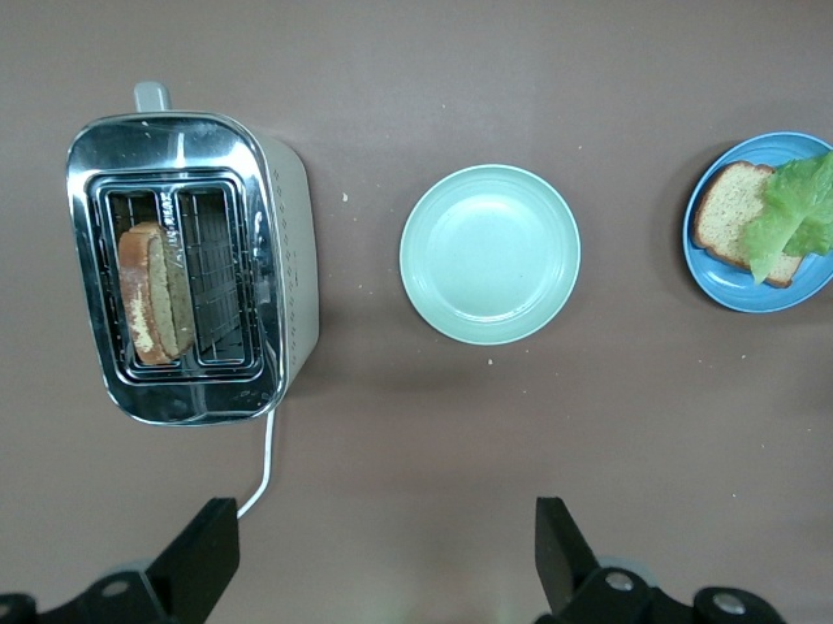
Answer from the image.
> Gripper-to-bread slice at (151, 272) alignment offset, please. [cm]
To face the bread slice at (151, 272) head-on, the hand should translate 17.9 cm to the left and 7.7 cm up.
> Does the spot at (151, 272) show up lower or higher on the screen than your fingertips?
In the image, the spot at (151, 272) appears higher than the fingertips.
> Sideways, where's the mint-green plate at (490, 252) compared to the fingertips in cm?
With respect to the gripper tips, the lateral displacement of the mint-green plate is 8.8 cm to the right.
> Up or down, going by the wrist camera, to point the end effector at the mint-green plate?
Per the wrist feed, pointing the jaws at the mint-green plate needs a move up.
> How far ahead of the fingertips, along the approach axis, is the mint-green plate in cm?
Moving straight along its axis, the tool tip reaches the level of the mint-green plate after 41.7 cm.
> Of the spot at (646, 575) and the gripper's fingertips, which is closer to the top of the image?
The gripper's fingertips are closer to the top edge than the spot at (646, 575).
